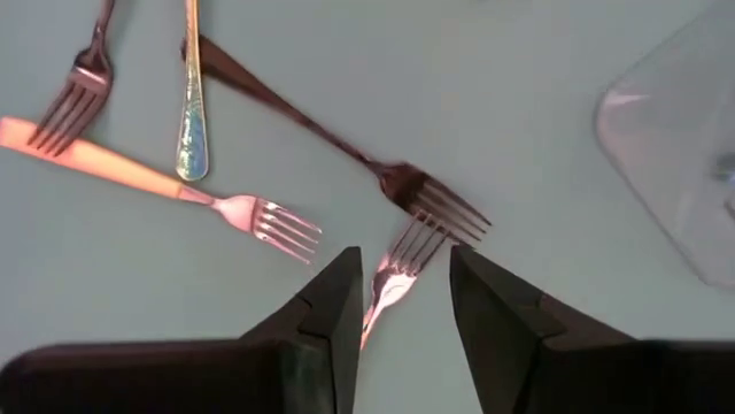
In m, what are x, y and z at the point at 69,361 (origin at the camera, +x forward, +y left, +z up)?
(0.035, 0.028, -0.014)

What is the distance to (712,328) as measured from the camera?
0.226m

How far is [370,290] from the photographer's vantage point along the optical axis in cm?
23.2

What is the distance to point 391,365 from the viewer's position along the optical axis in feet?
0.776

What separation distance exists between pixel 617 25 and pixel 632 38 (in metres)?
0.011

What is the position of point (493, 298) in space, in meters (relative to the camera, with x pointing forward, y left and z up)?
(0.075, -0.025, -0.018)

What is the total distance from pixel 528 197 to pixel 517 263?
4.1cm

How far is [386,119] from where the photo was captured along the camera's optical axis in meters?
0.221

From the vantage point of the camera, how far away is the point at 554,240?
22.5 cm

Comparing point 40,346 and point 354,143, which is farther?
point 40,346

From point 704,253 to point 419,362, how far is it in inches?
7.21

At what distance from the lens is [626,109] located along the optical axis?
0.213m

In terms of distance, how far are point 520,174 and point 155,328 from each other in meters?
0.251

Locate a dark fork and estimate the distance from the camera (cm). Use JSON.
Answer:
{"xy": [322, 131], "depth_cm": 22.2}

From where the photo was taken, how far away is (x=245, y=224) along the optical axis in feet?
0.758

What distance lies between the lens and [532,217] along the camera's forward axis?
8.81 inches
